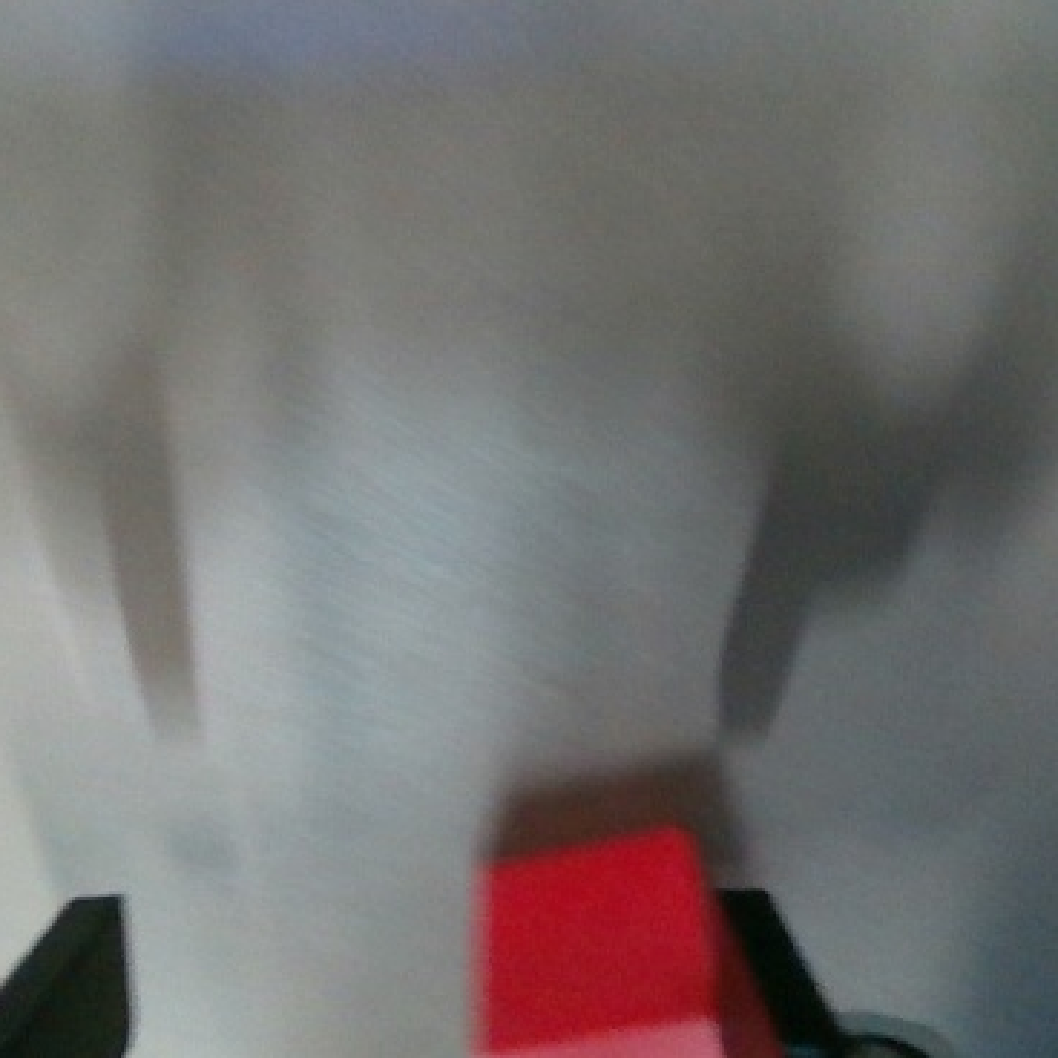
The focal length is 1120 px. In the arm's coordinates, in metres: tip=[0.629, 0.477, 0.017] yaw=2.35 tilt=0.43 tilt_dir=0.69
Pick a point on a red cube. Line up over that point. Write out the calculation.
Red cube: at (610, 1007)
Going straight down, the gripper lands at: (436, 785)
Gap right in the picture ≈ 0.028 m
Gap up in the picture ≈ -0.009 m
Picture right, in the arm's axes = (cos(yaw), sin(yaw)) = (cos(2.35), sin(2.35)) = (-0.703, 0.711)
Picture up, in the arm's axes = (-sin(yaw), cos(yaw)) = (-0.711, -0.703)
Move = gap right × picture right + gap up × picture up = 0.028 × (-0.703, 0.711) + (-0.009) × (-0.711, -0.703) = (-0.013, 0.026) m
Goal = tip + move = (0.629, 0.477) + (-0.013, 0.026) = (0.616, 0.503) m
Length of the move = √((-0.013)² + 0.026²) = 0.029 m
Lined up already (within 0.02 m)? 0.029 ≥ 0.02, so no
